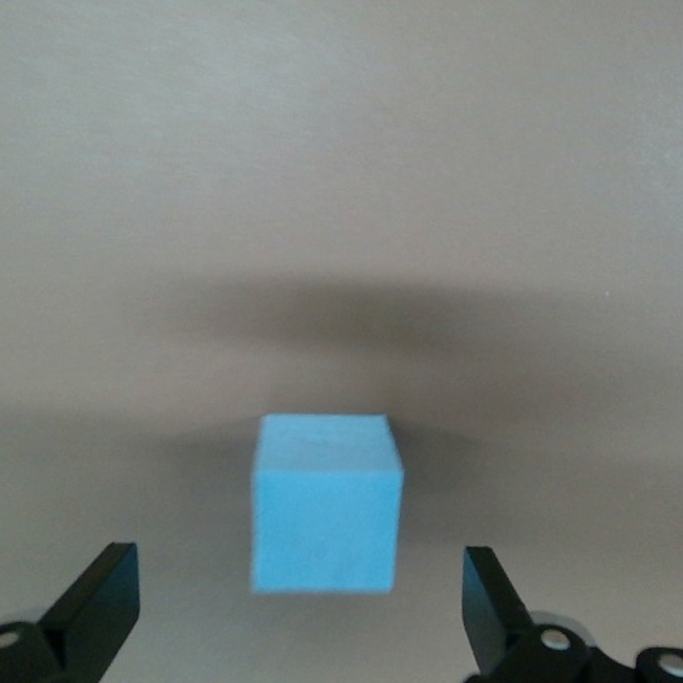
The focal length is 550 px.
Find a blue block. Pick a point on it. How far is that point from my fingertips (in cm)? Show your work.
Where the fingertips would meet: pixel (302, 556), depth ≈ 16.4 cm
Blue block: pixel (327, 470), depth ≈ 20.4 cm
Ahead = object depth − fingertip depth = 20.4 − 16.4 = 4.0 cm
Right of the fingertips ≈ 0.7 cm
Down from the fingertips ≈ -1.7 cm
Straight-line distance = √(ahead² + right² + down²) = √(4.0² + 0.7² + (-1.7)²) = 4.4 cm
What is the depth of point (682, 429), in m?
0.275
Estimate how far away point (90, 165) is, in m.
0.238
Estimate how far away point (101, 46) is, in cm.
22.5
